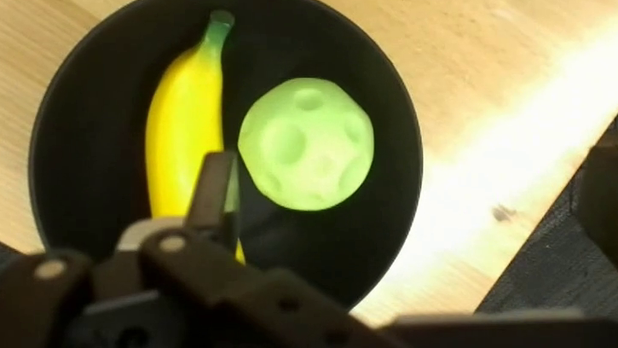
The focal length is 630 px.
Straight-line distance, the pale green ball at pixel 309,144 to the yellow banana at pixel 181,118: 6 centimeters.
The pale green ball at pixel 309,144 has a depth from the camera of 28 centimeters.
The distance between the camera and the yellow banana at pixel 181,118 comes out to 30 centimeters.
